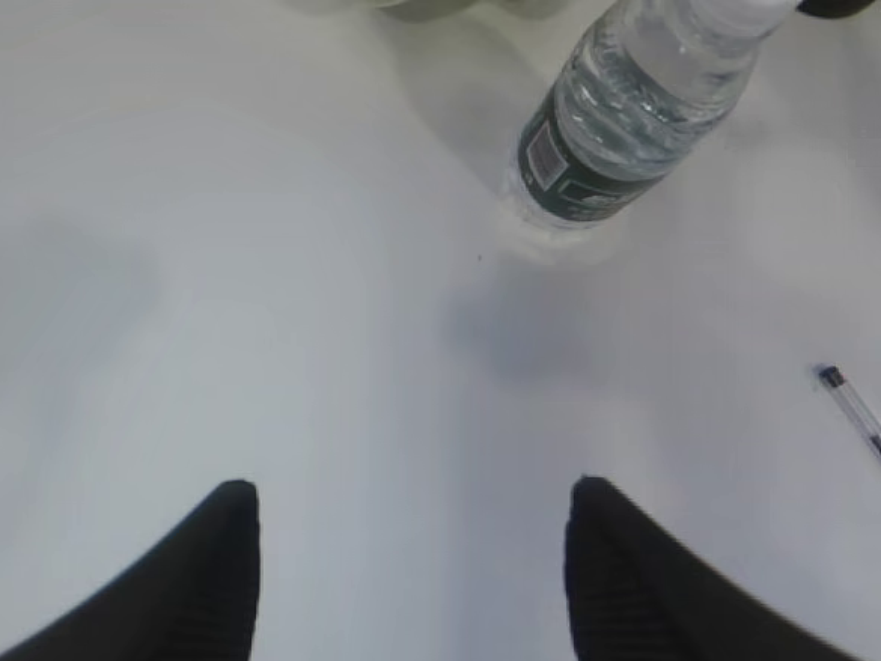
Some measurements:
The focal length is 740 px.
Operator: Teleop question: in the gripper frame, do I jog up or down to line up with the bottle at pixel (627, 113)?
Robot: up
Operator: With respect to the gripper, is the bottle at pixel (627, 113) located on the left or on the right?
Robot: right
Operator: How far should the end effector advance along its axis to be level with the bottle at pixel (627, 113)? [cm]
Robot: 17.2
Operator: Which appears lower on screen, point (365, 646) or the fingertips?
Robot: point (365, 646)
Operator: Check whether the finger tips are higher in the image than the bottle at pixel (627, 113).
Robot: no
